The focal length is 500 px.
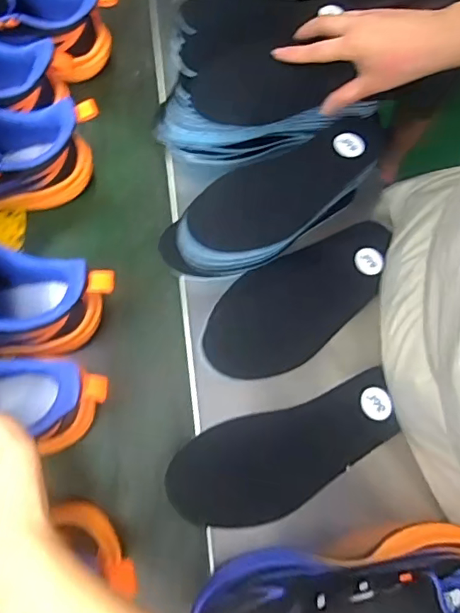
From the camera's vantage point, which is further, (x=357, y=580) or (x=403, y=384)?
(x=403, y=384)

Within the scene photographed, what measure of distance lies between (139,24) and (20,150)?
0.252m

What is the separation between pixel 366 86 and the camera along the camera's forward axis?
1.474 feet

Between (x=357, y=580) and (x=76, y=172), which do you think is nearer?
(x=357, y=580)

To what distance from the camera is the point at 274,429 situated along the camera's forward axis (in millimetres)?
491

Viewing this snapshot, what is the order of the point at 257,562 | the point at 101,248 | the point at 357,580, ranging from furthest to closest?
the point at 101,248
the point at 257,562
the point at 357,580

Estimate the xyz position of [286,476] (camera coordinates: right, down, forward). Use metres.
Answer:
(0.041, 0.138, 0.486)

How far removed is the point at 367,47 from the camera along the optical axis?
0.419 m

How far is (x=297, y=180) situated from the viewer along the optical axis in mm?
485

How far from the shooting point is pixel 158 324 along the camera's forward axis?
1.786ft

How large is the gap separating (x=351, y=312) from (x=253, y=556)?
234mm

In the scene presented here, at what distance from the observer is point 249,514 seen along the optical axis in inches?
18.47

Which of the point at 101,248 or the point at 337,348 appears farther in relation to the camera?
the point at 337,348

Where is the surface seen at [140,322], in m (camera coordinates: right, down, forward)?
(-0.099, 0.012, 0.538)

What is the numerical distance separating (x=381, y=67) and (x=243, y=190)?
6.22 inches

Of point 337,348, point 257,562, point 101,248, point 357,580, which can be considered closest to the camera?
point 357,580

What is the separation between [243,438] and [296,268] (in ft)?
0.569

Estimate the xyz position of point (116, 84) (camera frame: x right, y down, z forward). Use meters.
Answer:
(-0.138, -0.274, 0.560)

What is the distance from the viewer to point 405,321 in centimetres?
45.3

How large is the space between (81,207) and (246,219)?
7.42 inches

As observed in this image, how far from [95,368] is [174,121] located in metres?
0.265

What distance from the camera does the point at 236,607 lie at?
0.410m

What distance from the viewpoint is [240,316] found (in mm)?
514
